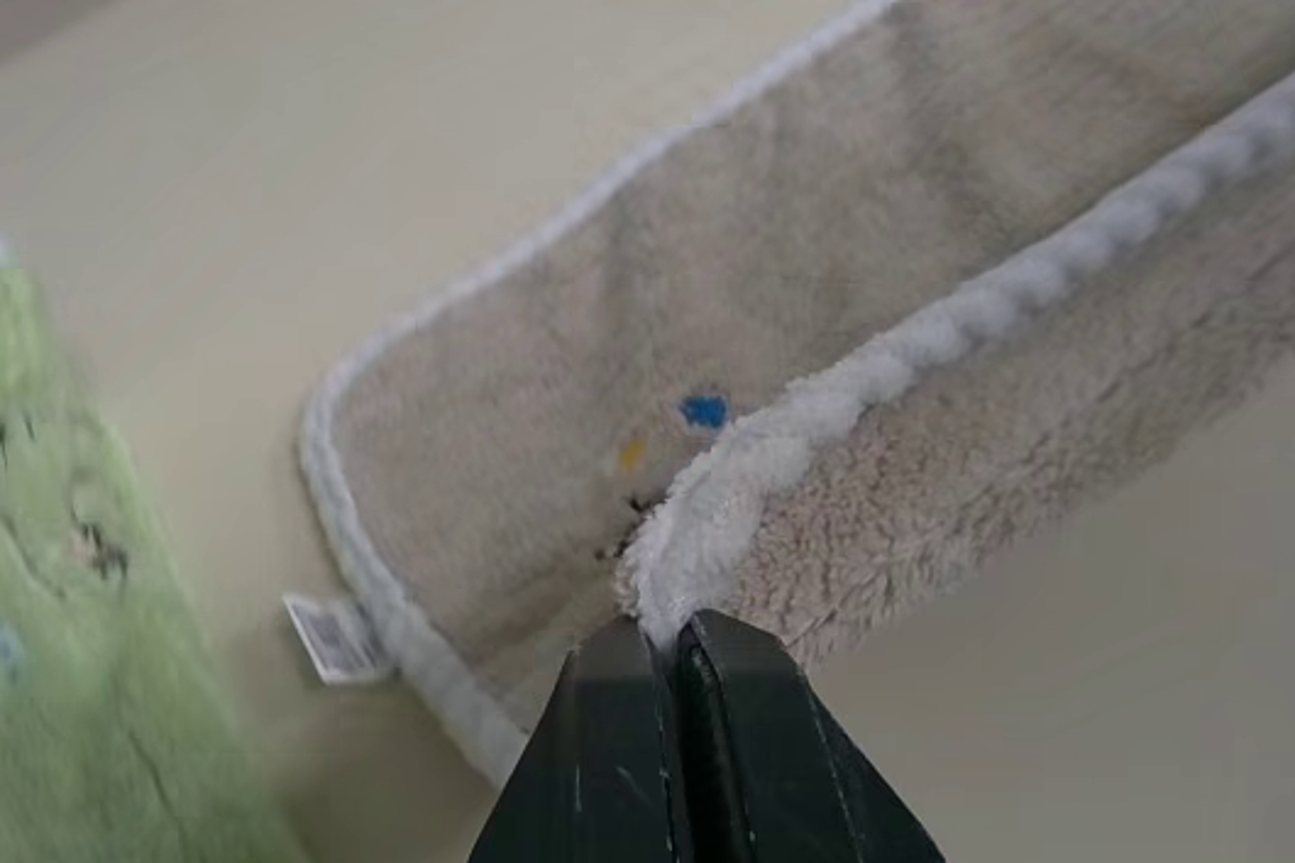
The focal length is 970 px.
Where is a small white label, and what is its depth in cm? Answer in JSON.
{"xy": [338, 636], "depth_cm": 20.1}
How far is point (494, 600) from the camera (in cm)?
19.9
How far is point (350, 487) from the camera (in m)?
0.223
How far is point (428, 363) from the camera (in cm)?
23.7
